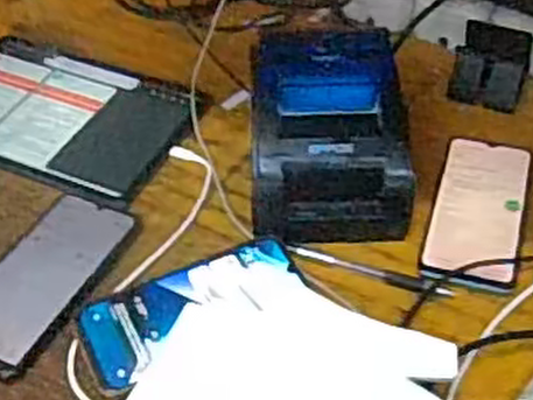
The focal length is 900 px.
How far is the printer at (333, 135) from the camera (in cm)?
74.1
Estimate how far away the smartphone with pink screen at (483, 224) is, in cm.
73.7
